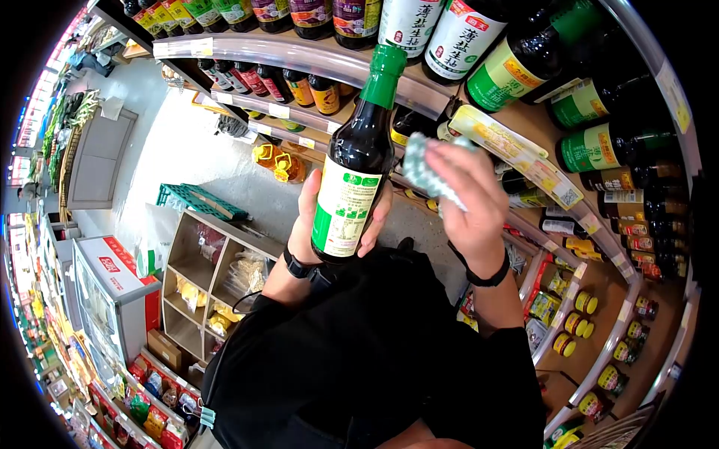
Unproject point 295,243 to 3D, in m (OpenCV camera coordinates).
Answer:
(-0.100, 0.025, 0.362)

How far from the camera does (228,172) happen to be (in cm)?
155.0

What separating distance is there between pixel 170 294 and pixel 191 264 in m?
0.202

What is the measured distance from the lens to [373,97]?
0.587ft

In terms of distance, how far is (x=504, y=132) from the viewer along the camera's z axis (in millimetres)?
269

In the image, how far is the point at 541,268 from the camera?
0.927 meters

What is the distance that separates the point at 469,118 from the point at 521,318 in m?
0.358

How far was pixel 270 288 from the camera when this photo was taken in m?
0.399

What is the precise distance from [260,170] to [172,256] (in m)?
0.934

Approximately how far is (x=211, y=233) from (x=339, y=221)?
3.283 ft

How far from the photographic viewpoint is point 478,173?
19.9 centimetres

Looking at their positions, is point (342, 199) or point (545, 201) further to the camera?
point (545, 201)

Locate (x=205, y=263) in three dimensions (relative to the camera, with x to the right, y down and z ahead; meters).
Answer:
(-0.837, 0.192, 1.060)

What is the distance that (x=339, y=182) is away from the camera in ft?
0.693

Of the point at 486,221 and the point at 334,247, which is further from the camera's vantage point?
the point at 334,247

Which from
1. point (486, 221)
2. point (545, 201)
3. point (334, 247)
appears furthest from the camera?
point (545, 201)

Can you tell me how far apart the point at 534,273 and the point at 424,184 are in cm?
118.4

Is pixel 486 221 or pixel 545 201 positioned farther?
pixel 545 201

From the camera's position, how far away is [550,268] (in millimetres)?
922

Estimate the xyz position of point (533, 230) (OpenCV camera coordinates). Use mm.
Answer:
(598, 6, 620)

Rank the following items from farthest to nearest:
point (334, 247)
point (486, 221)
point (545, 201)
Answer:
point (545, 201) → point (334, 247) → point (486, 221)

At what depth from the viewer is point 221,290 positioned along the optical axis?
90.8cm

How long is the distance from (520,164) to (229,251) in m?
1.032
